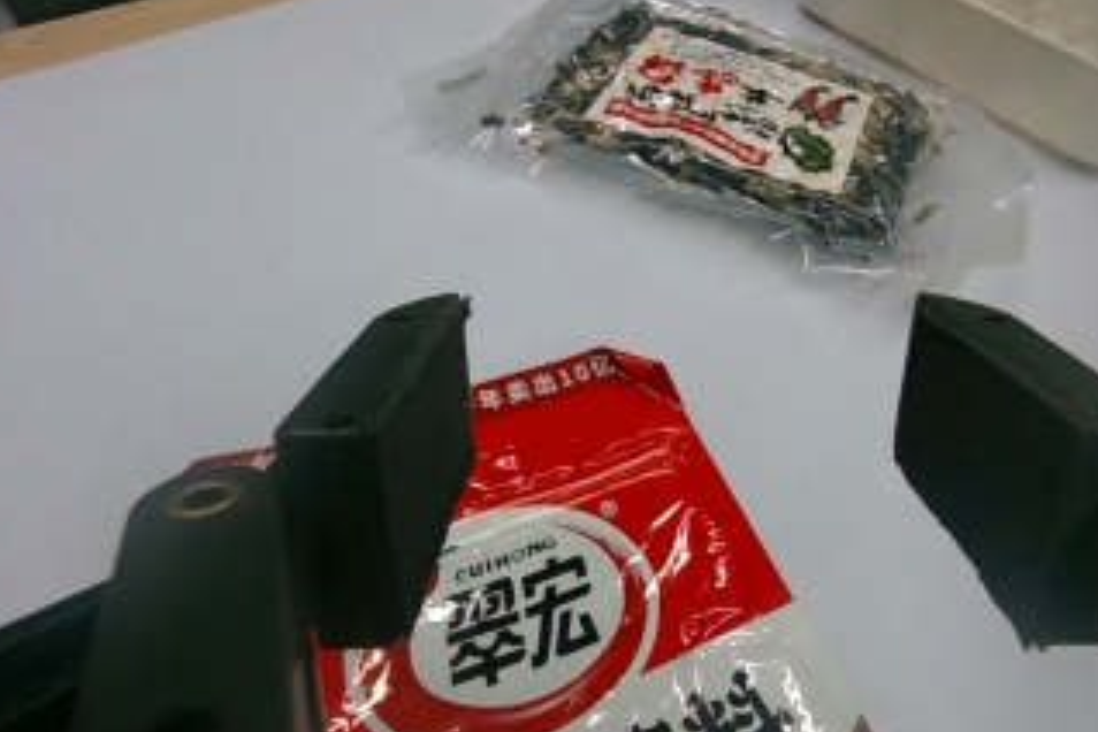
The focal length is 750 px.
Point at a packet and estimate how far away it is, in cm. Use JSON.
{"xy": [630, 81], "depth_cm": 35.9}
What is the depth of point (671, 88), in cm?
35.7
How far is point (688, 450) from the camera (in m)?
0.246
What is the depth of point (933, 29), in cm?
39.9
